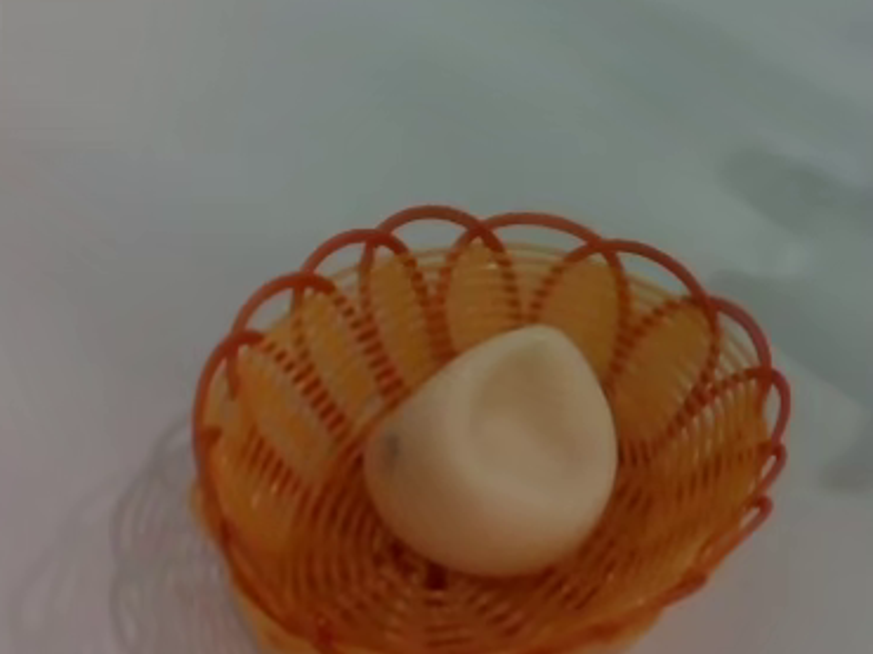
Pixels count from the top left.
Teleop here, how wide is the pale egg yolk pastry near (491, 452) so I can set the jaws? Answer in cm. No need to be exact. approximately 6 cm
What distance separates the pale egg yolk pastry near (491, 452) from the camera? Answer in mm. approximately 335 mm
